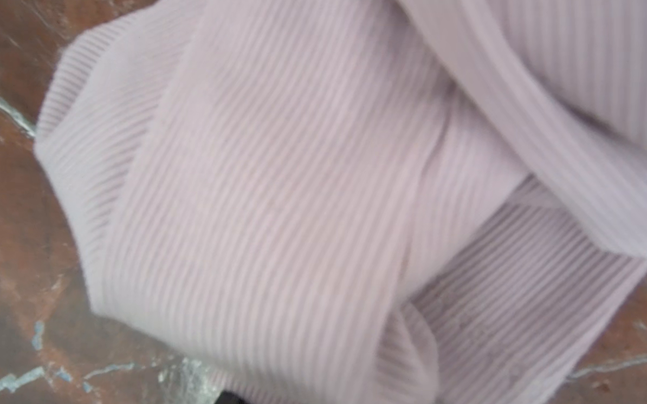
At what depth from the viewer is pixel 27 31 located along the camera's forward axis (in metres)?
0.104

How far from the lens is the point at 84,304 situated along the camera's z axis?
4.20 inches

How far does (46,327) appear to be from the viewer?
0.108m

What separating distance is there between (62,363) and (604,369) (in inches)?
5.98

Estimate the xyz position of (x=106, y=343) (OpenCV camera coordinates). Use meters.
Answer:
(-0.064, 0.039, 0.107)

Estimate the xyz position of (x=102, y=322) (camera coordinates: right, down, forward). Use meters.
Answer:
(-0.066, 0.033, 0.107)

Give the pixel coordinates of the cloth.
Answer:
(305, 161)

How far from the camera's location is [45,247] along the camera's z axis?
4.21 inches

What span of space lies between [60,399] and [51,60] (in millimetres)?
94

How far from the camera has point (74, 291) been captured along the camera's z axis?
10.7cm

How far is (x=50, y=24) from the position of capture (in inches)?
4.09

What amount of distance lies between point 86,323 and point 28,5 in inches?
3.48

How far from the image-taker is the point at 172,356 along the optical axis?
0.105m

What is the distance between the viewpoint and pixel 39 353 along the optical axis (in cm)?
10.9
